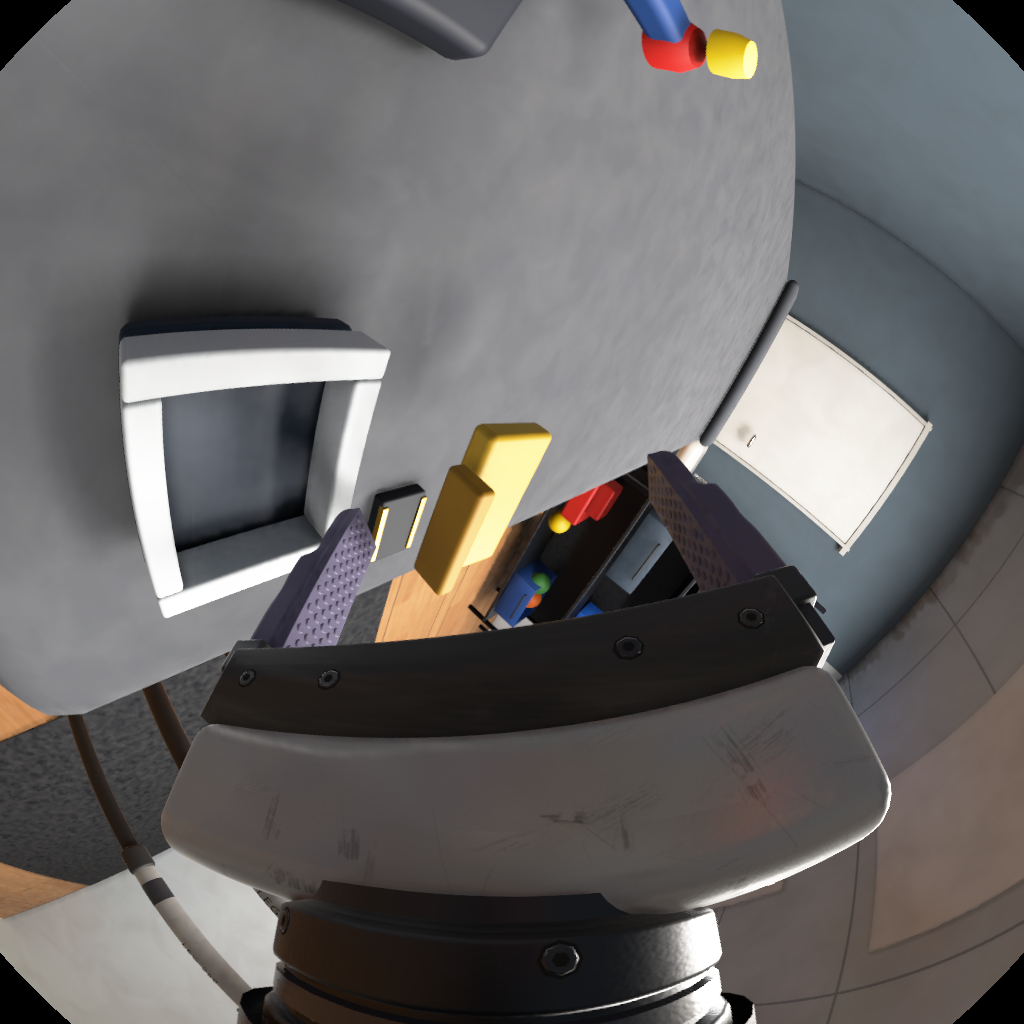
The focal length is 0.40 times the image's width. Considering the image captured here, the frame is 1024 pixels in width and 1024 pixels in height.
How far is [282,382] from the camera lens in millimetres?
105

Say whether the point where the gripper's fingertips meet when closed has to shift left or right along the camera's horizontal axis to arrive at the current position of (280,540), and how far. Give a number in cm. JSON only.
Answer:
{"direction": "left", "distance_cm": 9.6}

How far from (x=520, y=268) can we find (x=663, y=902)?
10.38 inches

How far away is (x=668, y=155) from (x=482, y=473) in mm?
314

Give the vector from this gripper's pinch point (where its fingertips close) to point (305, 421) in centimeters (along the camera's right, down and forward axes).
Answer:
(-8.1, -3.3, -0.4)

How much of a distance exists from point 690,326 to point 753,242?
255 millimetres

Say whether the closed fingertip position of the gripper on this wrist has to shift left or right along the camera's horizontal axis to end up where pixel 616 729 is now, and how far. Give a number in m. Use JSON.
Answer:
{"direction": "right", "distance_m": 0.017}

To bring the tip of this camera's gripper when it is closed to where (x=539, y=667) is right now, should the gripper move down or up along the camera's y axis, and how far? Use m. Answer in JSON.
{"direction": "down", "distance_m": 0.027}

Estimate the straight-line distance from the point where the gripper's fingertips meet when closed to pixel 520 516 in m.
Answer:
0.337

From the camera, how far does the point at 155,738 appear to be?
117.1 cm

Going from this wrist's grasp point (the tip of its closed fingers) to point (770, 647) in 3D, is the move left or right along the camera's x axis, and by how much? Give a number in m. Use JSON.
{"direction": "right", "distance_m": 0.042}

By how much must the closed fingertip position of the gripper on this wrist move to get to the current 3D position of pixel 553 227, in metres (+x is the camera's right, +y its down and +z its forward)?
(0.029, -0.170, 0.053)

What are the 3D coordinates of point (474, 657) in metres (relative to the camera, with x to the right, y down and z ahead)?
(-0.006, 0.023, 0.062)

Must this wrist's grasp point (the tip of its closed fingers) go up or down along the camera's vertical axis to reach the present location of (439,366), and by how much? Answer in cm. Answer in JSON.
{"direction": "up", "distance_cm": 8.0}

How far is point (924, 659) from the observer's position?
1558 mm

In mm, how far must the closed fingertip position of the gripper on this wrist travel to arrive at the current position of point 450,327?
116

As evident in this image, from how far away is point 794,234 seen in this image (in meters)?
1.963

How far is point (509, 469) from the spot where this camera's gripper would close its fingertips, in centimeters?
1.5

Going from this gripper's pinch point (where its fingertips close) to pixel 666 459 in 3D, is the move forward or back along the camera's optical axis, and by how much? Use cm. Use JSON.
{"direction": "back", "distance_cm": 1.9}

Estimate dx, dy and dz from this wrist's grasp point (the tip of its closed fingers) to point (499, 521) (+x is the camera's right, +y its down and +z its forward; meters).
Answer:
(-0.002, 0.008, 0.029)
